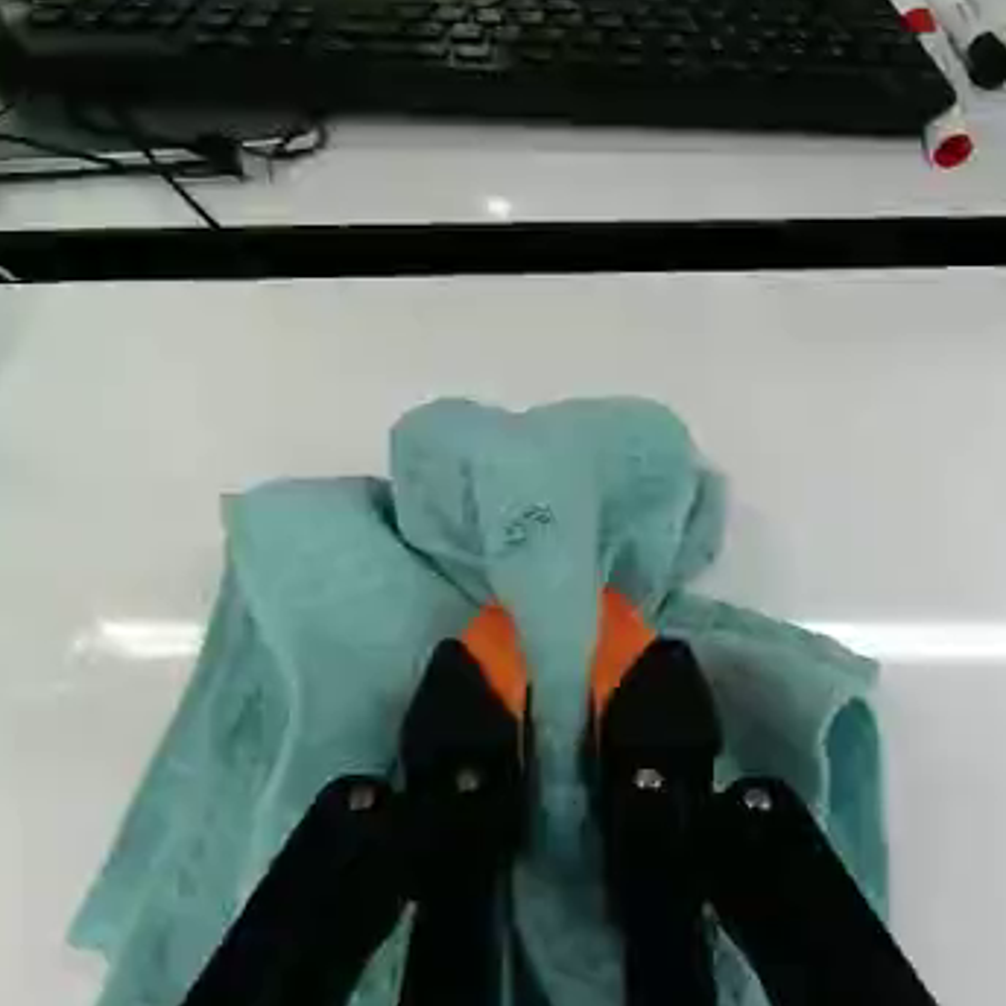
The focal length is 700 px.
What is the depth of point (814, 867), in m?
0.111
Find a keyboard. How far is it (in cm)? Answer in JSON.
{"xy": [595, 51], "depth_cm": 31.8}
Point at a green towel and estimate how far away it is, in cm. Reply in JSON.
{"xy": [557, 504], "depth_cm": 15.3}
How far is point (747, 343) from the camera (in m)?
0.272
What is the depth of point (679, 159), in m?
0.323
